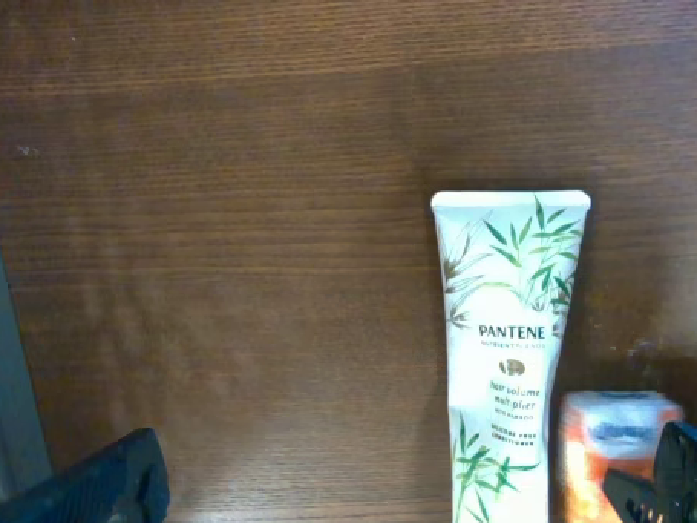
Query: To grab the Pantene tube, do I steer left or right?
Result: Right.
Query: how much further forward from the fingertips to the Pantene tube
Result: 6.1 in.
